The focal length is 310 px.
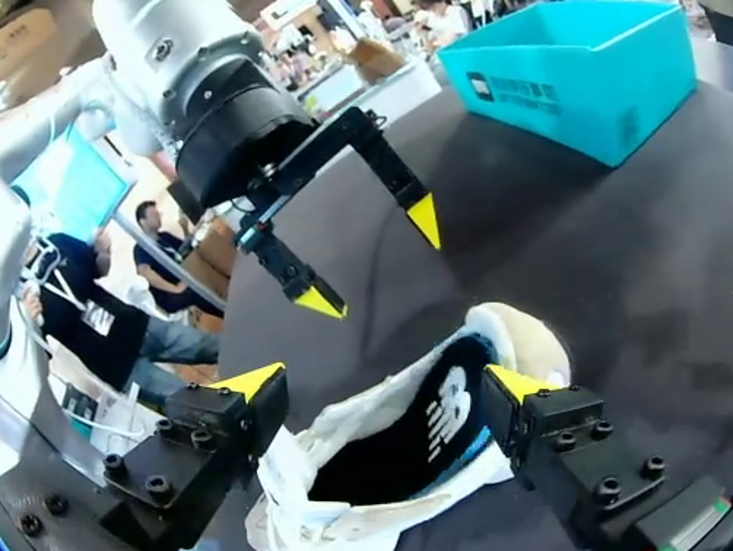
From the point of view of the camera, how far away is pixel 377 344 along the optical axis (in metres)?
0.32

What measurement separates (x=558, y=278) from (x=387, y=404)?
0.18 m

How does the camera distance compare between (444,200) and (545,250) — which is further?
(444,200)

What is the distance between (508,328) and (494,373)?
31mm

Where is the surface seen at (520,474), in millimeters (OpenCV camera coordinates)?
(43, 59, 67)

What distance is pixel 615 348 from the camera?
0.549 ft

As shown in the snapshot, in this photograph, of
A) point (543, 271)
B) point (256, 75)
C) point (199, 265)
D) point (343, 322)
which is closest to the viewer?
point (256, 75)

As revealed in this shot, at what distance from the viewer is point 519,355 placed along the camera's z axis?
11.6cm

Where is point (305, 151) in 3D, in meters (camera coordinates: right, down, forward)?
(-0.038, -0.076, 0.178)

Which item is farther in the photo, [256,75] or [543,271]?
[543,271]

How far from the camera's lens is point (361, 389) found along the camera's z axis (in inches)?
11.51

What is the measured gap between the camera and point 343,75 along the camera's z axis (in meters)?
1.10

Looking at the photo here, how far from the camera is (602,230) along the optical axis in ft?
0.74

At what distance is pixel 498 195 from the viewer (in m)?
0.34

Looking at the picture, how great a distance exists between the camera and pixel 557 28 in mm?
390

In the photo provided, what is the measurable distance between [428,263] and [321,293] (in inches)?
6.10

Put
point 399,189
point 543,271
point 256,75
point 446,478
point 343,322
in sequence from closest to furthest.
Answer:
point 446,478
point 256,75
point 399,189
point 543,271
point 343,322

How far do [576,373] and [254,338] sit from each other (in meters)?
0.45

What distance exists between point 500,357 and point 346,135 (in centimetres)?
15.2

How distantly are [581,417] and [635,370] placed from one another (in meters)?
0.16

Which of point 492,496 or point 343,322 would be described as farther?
point 343,322

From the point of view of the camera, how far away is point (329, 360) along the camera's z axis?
34.5cm

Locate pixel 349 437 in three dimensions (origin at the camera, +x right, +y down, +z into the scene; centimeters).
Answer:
(-1.1, 9.4, 16.1)
